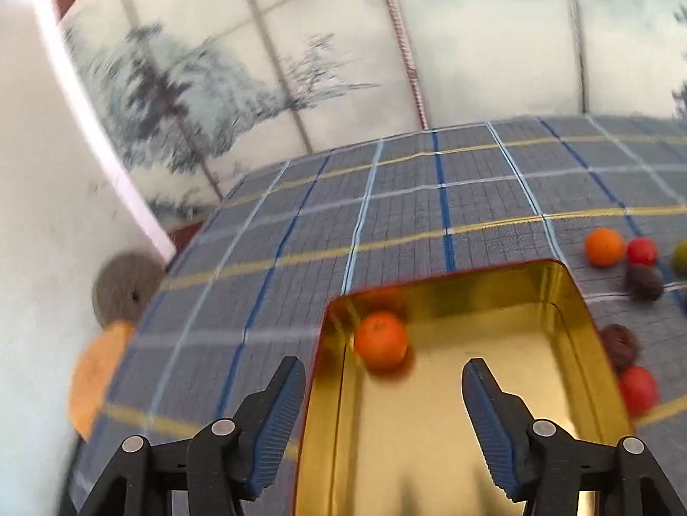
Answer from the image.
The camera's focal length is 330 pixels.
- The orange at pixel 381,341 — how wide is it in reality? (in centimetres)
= 3.8
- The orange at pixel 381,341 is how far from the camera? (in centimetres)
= 22.2
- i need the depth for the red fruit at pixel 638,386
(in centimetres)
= 14.4
